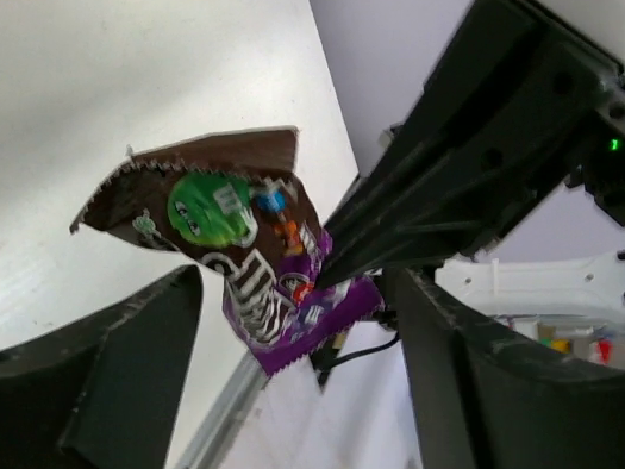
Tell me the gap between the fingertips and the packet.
40 mm
